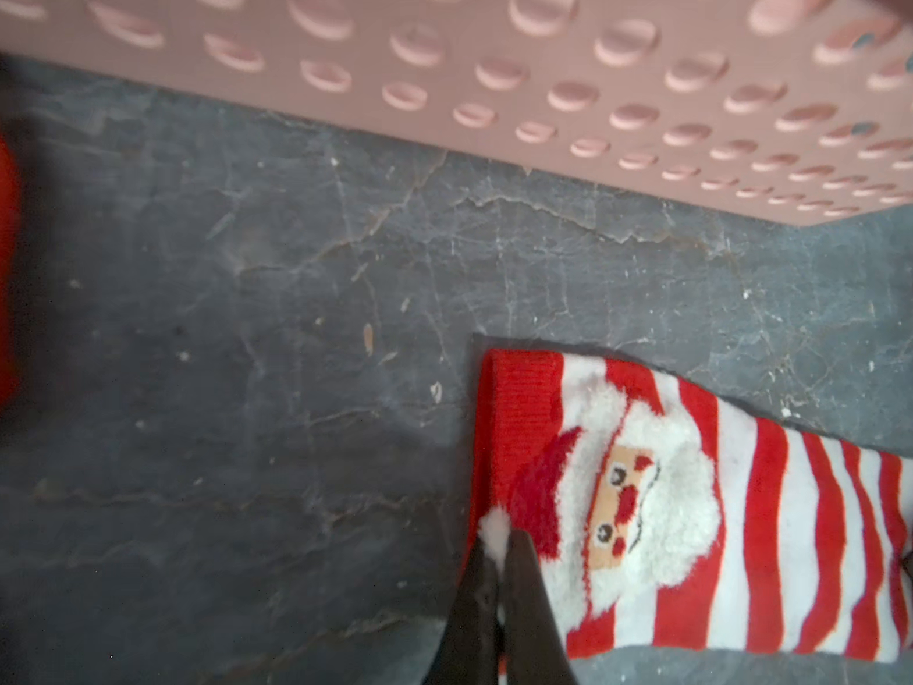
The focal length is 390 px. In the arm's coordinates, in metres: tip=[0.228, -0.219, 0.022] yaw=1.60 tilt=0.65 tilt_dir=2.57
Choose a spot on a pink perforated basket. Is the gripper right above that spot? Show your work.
Pink perforated basket: at (599, 92)
Going straight down, the gripper lands at: (482, 540)
Gap right in the image ≈ 0.008 m
Gap up in the image ≈ 0.093 m
Image right, in the arm's axes = (cos(yaw), sin(yaw)) = (cos(1.60), sin(1.60)) = (-0.029, 1.000)
Image up, in the arm's axes = (-sin(yaw), cos(yaw)) = (-1.000, -0.029)
Move = gap right * image right + gap up * image up = 0.008 * (-0.029, 1.000) + 0.093 * (-1.000, -0.029) = (-0.093, 0.005) m
New position = tip + move = (0.228, -0.219) + (-0.093, 0.005) = (0.135, -0.214) m
Distance to move = sqrt((-0.093)^2 + 0.005^2) = 0.093 m
Lined up (within 0.02 m)? 0.093 >= 0.02, so no
